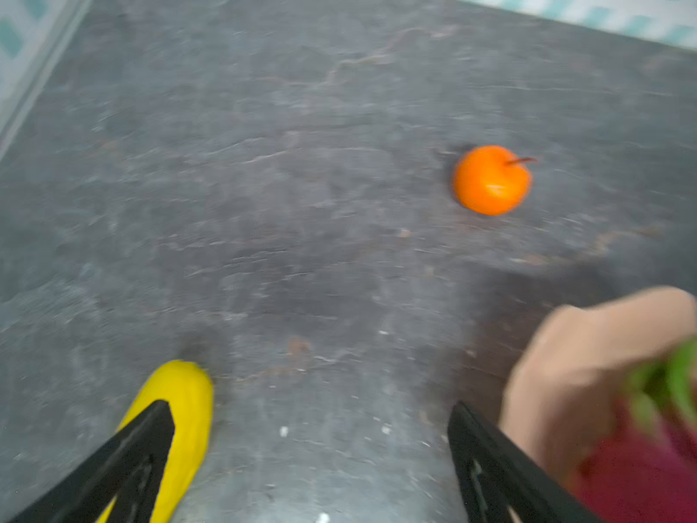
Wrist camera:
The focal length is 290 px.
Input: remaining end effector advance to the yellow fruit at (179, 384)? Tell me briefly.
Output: Roughly 0.069 m.
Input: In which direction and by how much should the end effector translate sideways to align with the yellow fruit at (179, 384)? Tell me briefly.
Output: 0.078 m left, roughly.
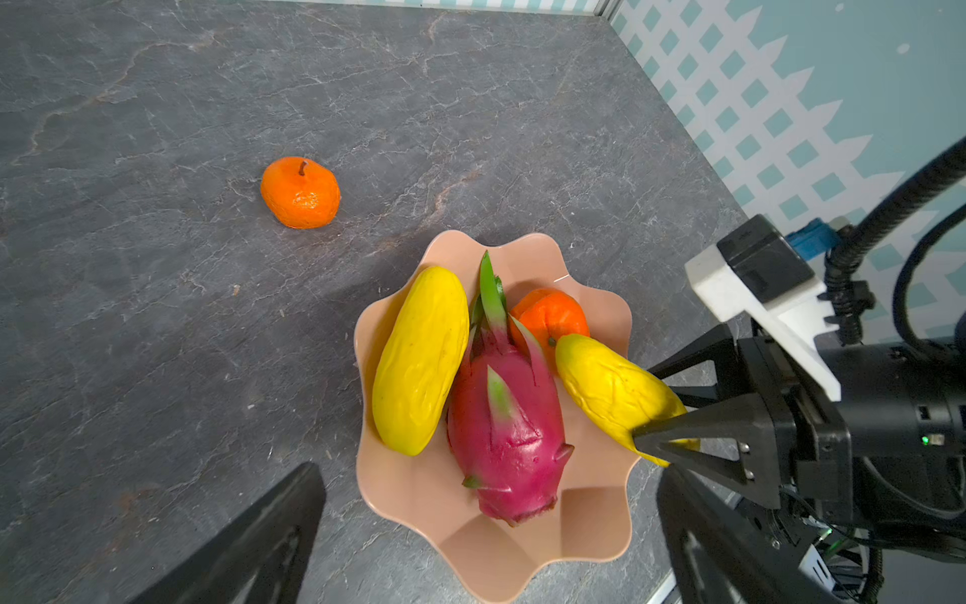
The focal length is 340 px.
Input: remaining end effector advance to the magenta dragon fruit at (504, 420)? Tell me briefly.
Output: Roughly 0.096 m.
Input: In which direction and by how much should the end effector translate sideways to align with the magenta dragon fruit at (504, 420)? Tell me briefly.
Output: 0.013 m right, roughly.
